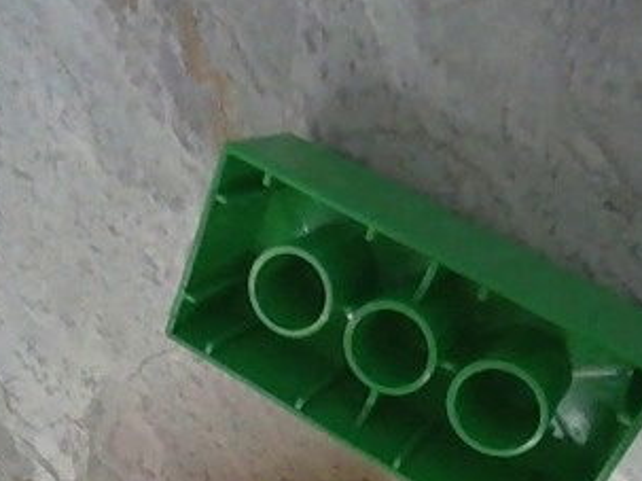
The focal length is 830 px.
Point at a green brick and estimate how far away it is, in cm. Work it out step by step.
Location: (490, 373)
Edges: (341, 439), (473, 224)
Apparent size = sqrt((473 - 341)**2 + (439 - 224)**2) = 252 px
Physical size ~ 3.5 cm
Depth = focal length * physical size / apparent size = 830 * 3.5 / 252 = 11.5 cm
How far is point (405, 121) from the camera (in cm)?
12.3
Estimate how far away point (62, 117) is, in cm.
15.1
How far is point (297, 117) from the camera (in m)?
0.130
